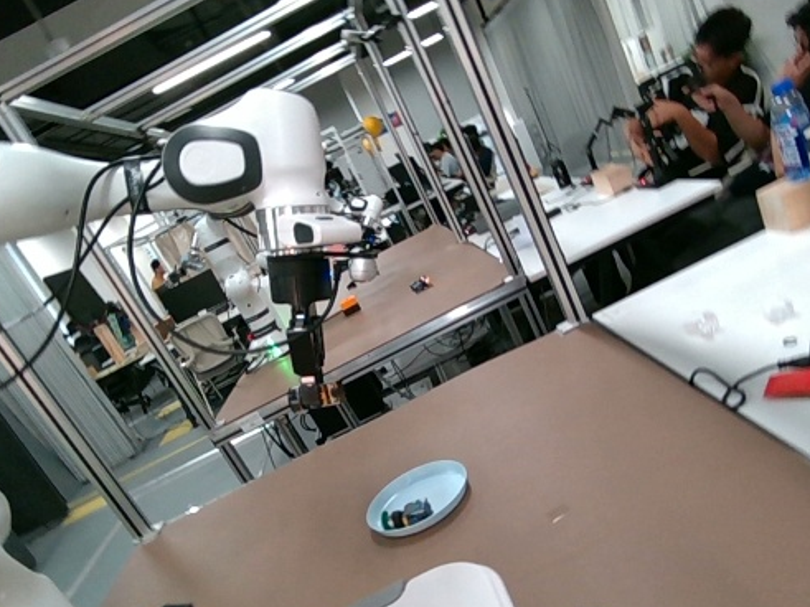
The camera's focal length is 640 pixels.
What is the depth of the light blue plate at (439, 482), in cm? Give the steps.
Actual span ≈ 18.1 cm
Edges: (368, 524), (465, 476)
Apparent span = sqrt((465 - 368)^2 + (524 - 476)^2) = 108 px
Distance = focal length * actual span / apparent span = 640 * 18.1 / 108 = 107.3 cm
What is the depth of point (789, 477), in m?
0.743
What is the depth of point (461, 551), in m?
0.904
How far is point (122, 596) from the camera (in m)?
1.292
